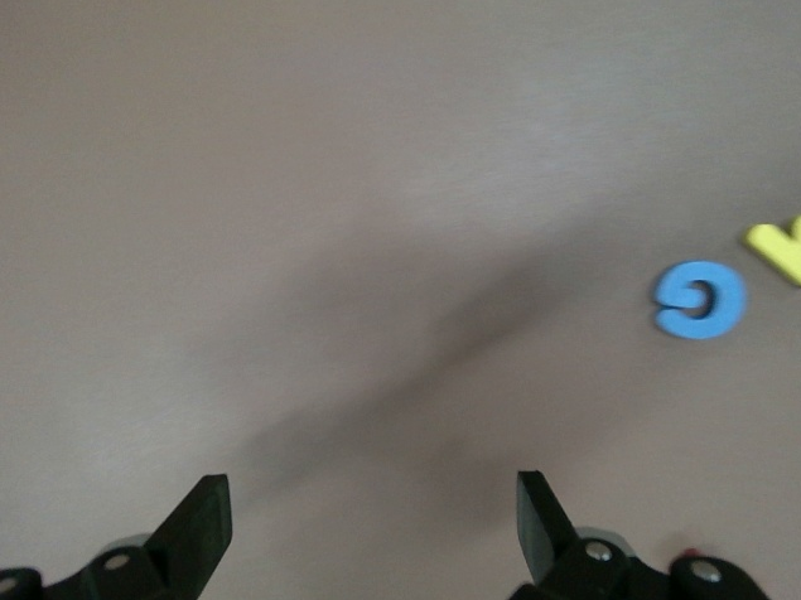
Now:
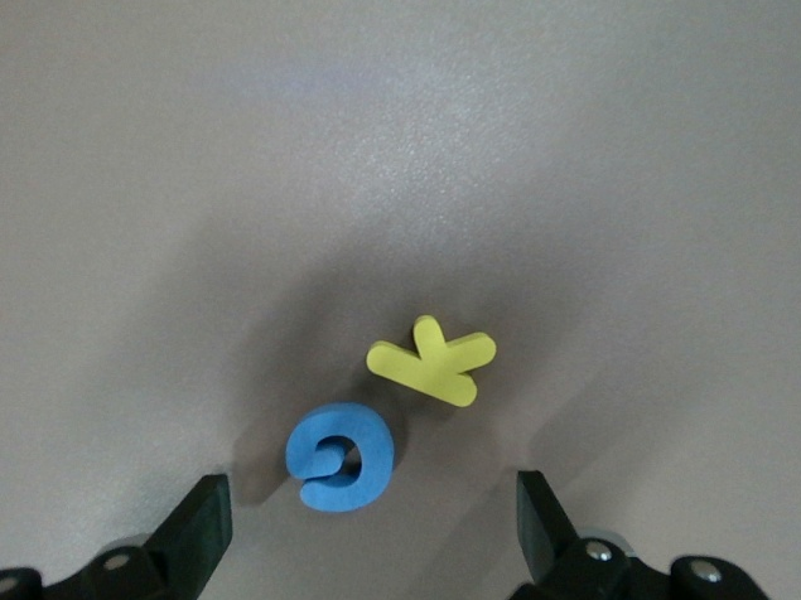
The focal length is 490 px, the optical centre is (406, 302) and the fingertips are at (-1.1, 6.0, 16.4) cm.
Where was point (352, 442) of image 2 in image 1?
[713, 290]
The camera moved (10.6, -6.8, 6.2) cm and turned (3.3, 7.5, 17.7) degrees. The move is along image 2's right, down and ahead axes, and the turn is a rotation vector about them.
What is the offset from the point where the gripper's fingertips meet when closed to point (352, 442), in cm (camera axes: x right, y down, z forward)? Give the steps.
Match in image 1: (713, 290)
Lens distortion: small
Without the rotation = (713, 290) rotated by (-3.3, -7.5, -17.7) degrees = (617, 241)
Disparity in x = 617 - 352 = 265 px
Pixels from centre = 617 - 406 = 211 px
Depth = (focal length · move right - pixels from centre · move ahead) / disparity = (490 · 10.6 - 211 · 6.2) / 265 = (5194 - 1308.2) / 265 = 3885.8 / 265 = 14.7 cm
Right of the camera = (x - centre x) · depth / focal length = (352 - 406) · 14.7 / 490 = -1.6 cm
Down from the camera = (y - centre y) · depth / focal length = (442 - 302) · 14.7 / 490 = 4.2 cm
From the fingertips = (right, down, depth) - fingertips = (-1.6, 4.2, 14.7) - (-1.1, 6.0, 16.4) = (-0.5, -1.8, -1.7) cm
Between the fingers? no
